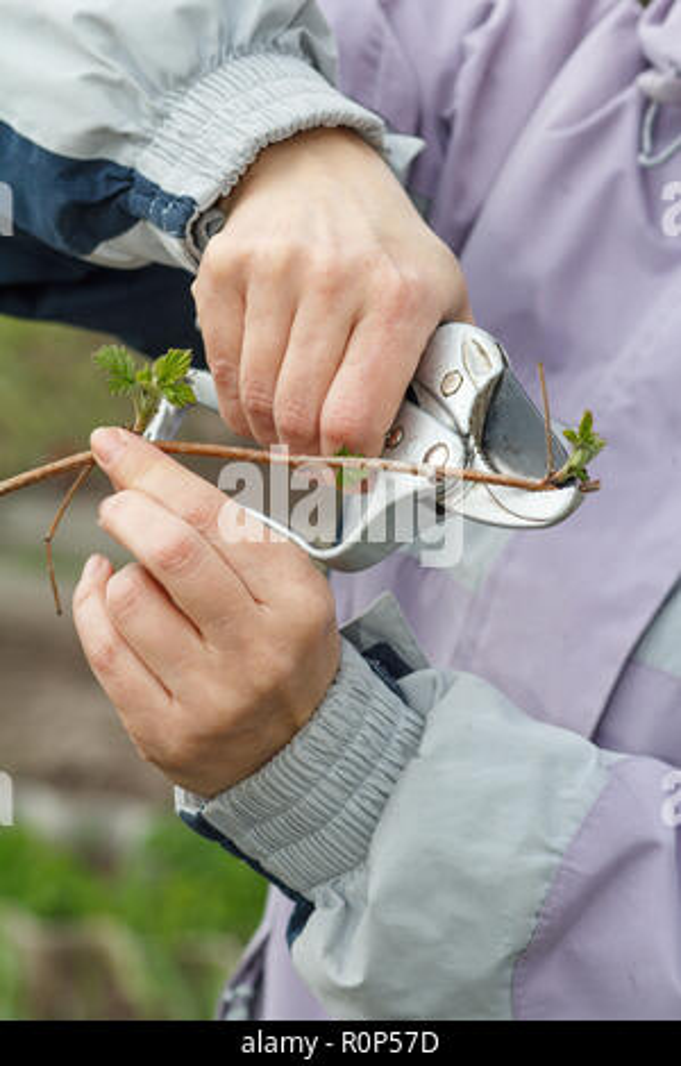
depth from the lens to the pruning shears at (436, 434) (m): 0.90
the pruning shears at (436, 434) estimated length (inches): 7
